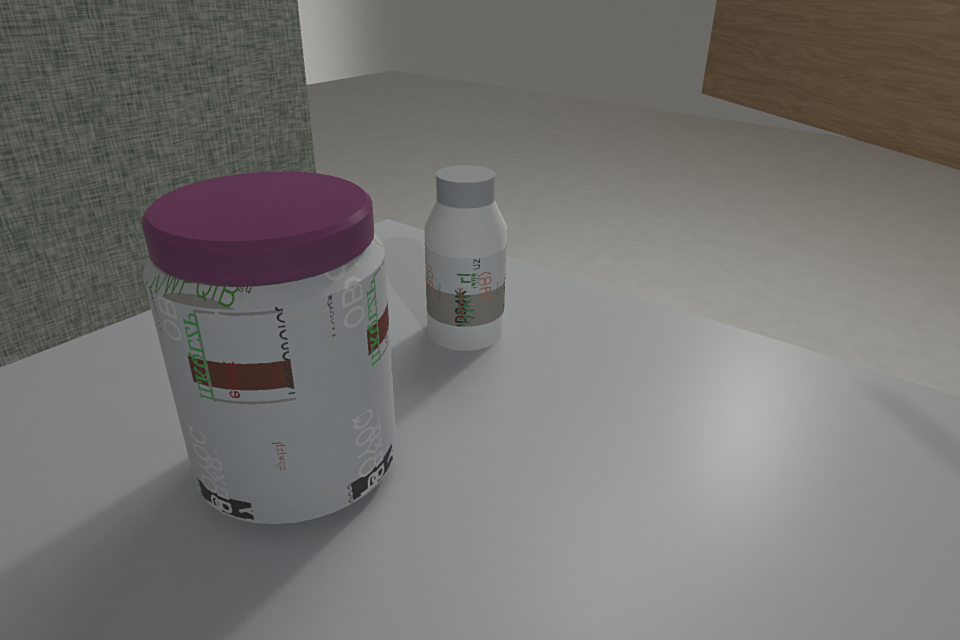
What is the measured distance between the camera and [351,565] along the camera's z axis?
0.776 ft

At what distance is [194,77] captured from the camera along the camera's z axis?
1.572ft

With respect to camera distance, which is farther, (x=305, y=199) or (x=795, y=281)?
(x=795, y=281)

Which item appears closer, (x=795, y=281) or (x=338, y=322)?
(x=338, y=322)

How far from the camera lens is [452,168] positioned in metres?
0.346

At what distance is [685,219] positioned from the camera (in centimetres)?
274.7

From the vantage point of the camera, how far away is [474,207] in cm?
33.3

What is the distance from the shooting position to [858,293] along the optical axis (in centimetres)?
216.8

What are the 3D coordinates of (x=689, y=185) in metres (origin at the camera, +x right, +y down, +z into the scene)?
(0.979, -0.629, 3.148)

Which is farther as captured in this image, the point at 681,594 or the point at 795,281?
the point at 795,281

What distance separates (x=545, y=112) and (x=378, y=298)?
4.528 meters

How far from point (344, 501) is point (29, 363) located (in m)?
0.211

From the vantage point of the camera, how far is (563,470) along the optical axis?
0.281 m

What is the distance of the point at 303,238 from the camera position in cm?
20.3

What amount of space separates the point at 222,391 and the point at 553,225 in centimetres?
251.0

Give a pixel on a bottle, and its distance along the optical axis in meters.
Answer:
(465,260), 0.338 meters

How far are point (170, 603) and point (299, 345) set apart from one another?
97 mm

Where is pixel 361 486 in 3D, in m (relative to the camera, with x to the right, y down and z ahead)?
(-0.045, 0.063, 0.255)
